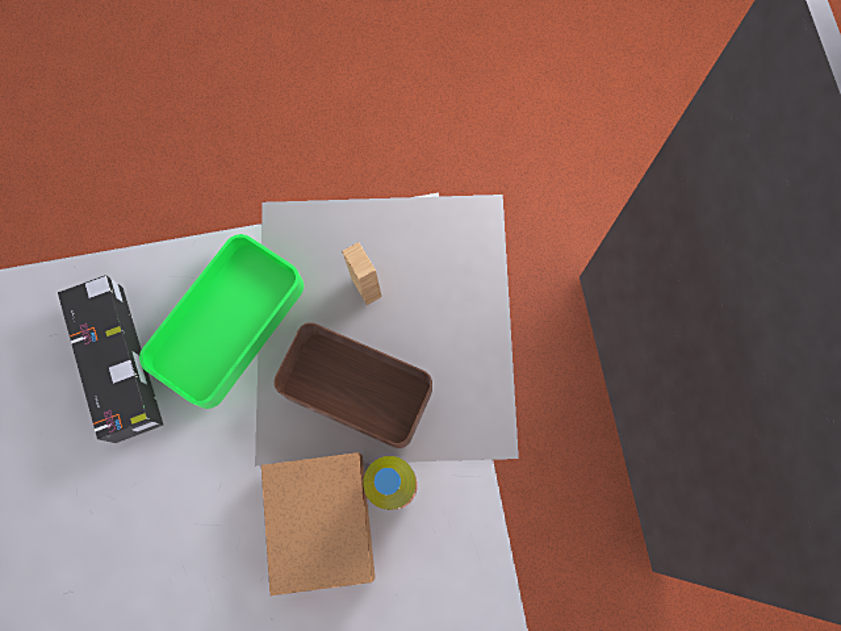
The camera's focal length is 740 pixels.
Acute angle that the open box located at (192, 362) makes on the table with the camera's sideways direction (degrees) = 56
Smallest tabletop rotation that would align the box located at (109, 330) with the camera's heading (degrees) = 18
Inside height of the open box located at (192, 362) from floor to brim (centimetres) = 3.6
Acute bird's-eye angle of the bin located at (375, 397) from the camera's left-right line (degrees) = 24
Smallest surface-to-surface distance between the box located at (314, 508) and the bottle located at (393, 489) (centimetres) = 0.6
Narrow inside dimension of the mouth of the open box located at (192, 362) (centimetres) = 11.2
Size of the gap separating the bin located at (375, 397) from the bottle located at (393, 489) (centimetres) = 1.7
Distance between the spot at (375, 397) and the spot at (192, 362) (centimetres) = 26.1
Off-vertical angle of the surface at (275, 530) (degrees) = 90
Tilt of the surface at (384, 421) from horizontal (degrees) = 0
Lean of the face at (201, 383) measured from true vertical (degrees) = 90
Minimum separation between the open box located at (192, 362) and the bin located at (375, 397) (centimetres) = 4.5
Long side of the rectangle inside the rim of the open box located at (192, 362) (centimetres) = 22.2
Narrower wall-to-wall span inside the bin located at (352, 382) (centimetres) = 9.9
